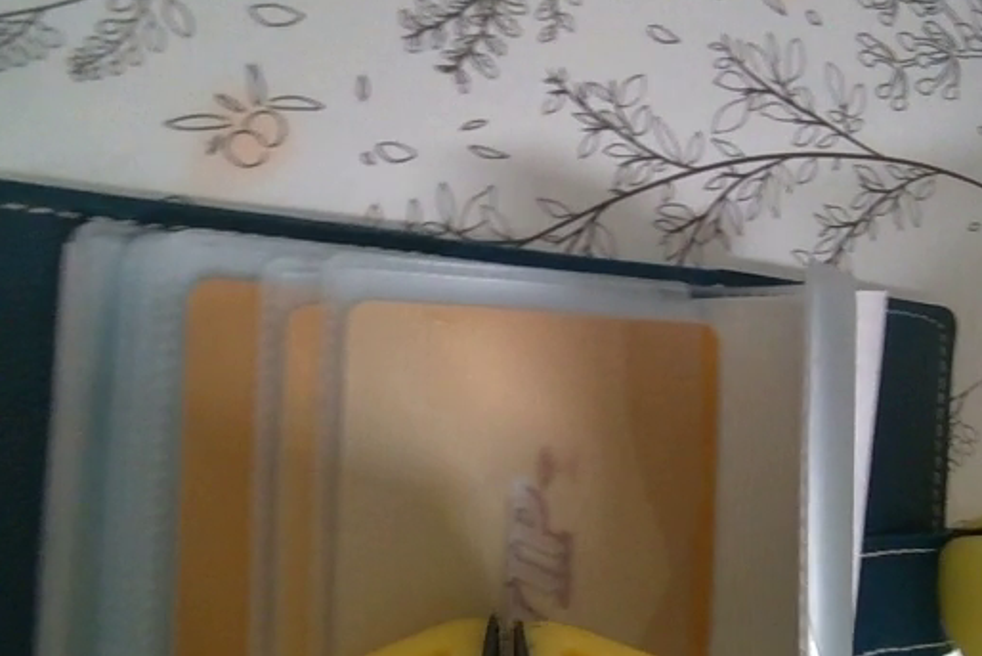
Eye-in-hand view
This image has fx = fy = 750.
If a printed copy of the photo were rotated by 180 degrees once, where would the smooth printed table cover @ (x=642, y=37) be, right or left?
(A) right
(B) left
Answer: B
If an object sitting exactly at the photo's centre swapped places with the smooth printed table cover @ (x=642, y=37), which way would the smooth printed table cover @ (x=642, y=37) move, left or right?
(A) left
(B) right
Answer: A
